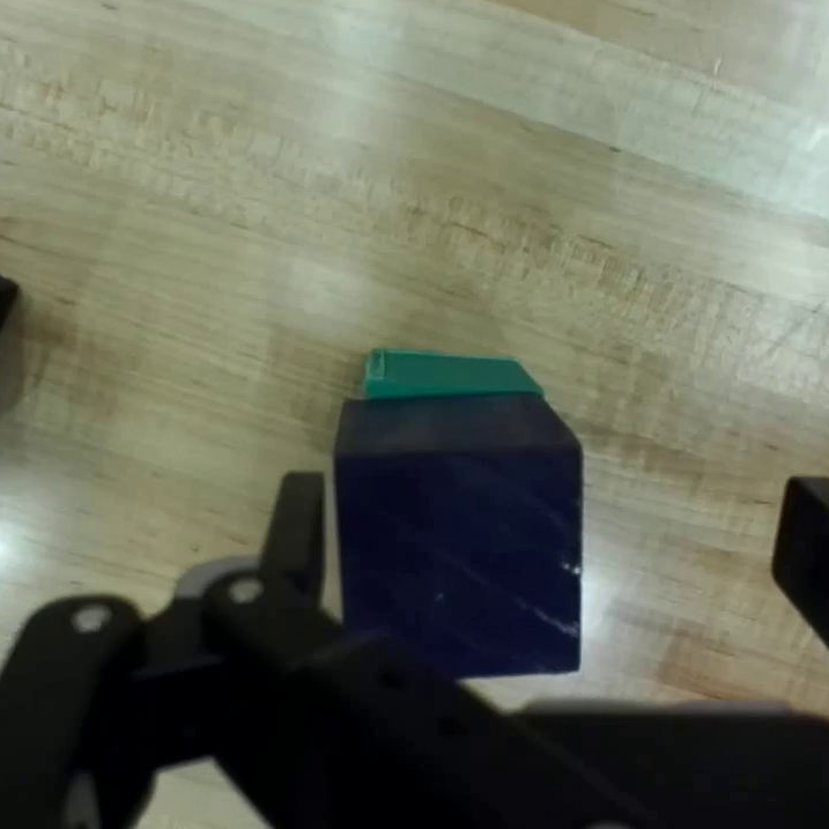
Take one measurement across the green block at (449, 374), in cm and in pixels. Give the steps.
Actual span ≈ 4.6 cm
Edges: (364, 374), (528, 374)
Span in the image = 528 − 364 = 164 px
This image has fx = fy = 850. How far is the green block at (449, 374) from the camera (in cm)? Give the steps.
Distance = focal length × actual span ÷ span in the image = 850 × 4.6 ÷ 164 = 23.8 cm
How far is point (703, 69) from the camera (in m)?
0.240
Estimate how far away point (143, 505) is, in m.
0.267
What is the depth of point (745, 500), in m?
0.269
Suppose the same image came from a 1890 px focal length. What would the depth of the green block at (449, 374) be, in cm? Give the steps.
Distance = focal length × actual span ÷ span in the image = 1890 × 4.6 ÷ 164 = 53.0 cm
